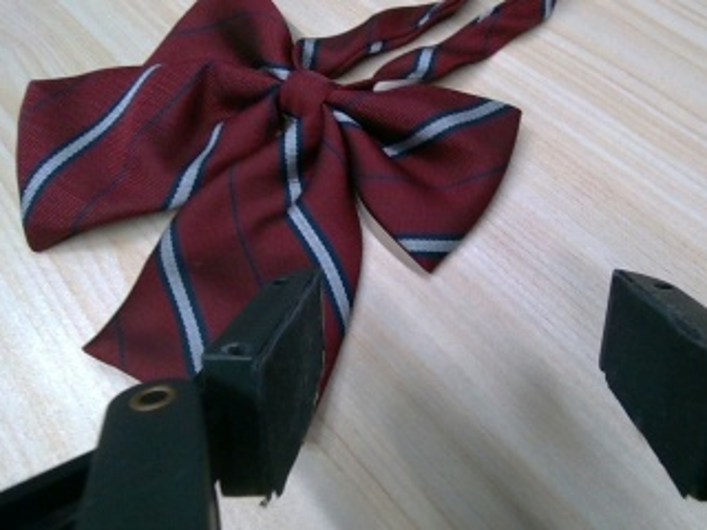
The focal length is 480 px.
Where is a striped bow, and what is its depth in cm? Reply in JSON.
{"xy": [219, 133], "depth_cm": 15.0}
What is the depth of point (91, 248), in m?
0.143
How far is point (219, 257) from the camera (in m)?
0.136
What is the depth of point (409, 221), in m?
0.138
